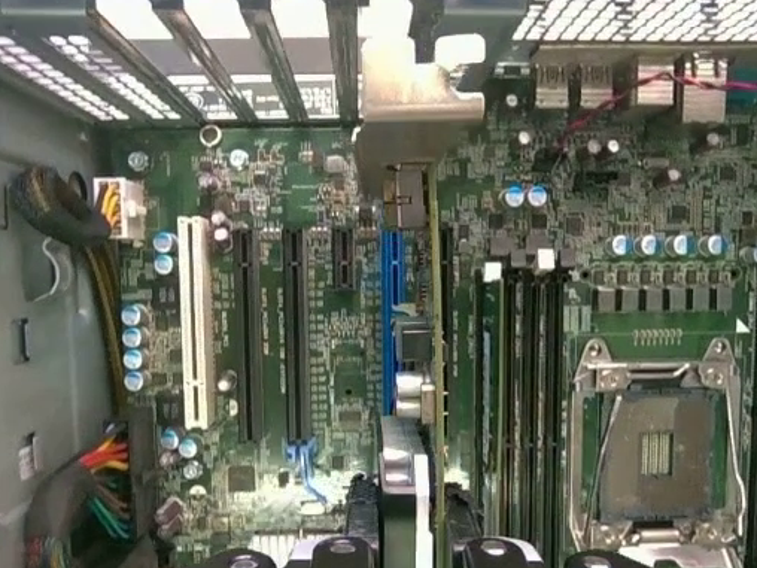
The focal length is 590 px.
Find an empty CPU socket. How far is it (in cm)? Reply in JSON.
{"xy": [654, 455], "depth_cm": 25.8}
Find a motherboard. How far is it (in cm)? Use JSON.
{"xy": [321, 330], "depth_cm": 25.0}
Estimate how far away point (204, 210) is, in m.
0.245
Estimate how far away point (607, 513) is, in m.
0.258
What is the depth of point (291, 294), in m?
0.240
